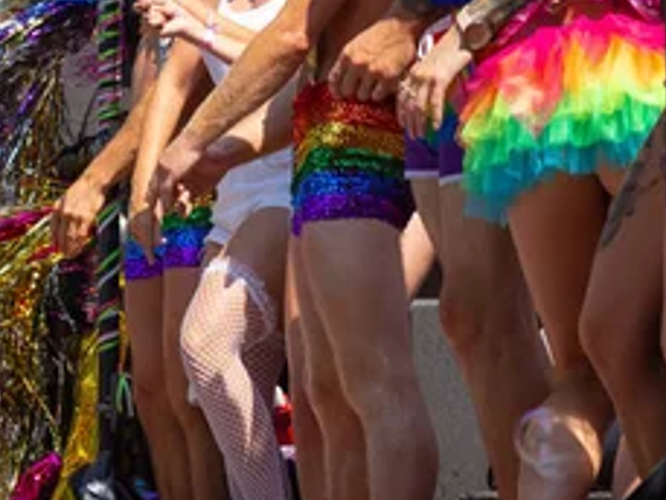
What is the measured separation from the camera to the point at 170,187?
6477 millimetres

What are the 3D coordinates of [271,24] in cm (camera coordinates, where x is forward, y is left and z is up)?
(599, 12, 44)

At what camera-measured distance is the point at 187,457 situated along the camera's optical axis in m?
7.59

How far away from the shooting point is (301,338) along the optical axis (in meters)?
6.21

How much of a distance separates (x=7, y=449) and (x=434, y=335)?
2.14 m

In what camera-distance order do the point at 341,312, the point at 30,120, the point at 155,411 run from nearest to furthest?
the point at 341,312 → the point at 155,411 → the point at 30,120

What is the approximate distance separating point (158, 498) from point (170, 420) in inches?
10.0

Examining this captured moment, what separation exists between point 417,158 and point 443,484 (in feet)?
6.95

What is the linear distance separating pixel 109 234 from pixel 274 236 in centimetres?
152

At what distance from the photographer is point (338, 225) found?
577 centimetres

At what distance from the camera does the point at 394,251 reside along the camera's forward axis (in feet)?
19.0

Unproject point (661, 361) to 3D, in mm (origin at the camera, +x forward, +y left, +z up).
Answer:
(4618, -495, -168)

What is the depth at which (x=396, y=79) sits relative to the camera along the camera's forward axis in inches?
210

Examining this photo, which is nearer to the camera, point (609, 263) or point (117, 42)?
point (609, 263)

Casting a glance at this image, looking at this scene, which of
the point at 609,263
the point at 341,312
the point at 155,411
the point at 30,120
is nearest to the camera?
the point at 609,263

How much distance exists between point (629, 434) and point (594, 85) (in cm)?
58

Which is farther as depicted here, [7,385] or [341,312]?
[7,385]

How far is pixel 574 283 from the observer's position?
195 inches

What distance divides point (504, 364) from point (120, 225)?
9.61 ft

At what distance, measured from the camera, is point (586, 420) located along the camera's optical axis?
4928 millimetres

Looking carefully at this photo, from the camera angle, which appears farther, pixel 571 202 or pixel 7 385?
pixel 7 385

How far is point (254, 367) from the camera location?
6.74 meters

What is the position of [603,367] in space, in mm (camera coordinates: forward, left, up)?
(4639, -409, -178)
